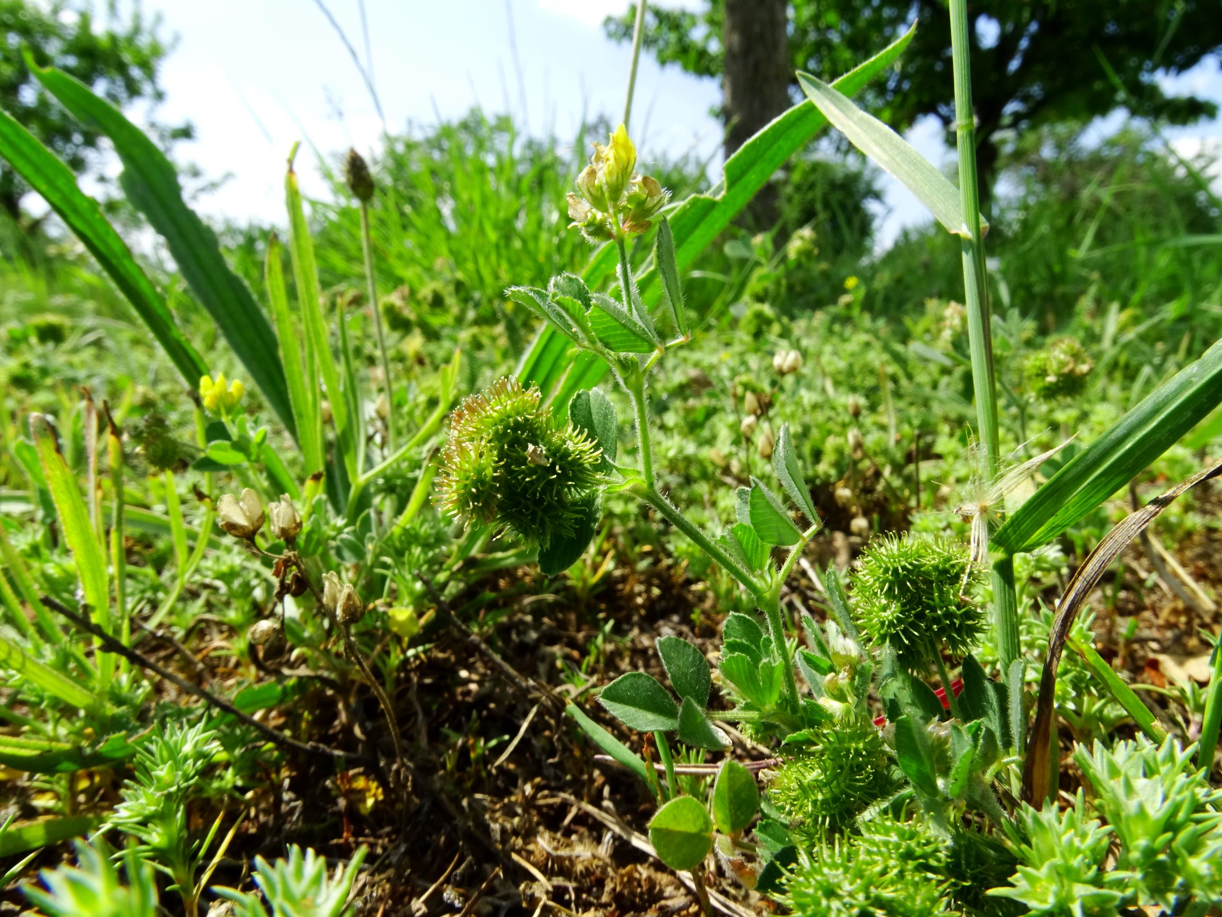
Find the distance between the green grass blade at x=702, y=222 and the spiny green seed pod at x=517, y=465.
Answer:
Roughly 5.2 cm in a straight line.
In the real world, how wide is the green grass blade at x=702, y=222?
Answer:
Around 0.6 cm across.
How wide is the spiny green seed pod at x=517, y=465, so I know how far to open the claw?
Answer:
About 1.4 cm, judging by the image.
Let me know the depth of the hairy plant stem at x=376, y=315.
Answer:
I'd say 13.0 cm.
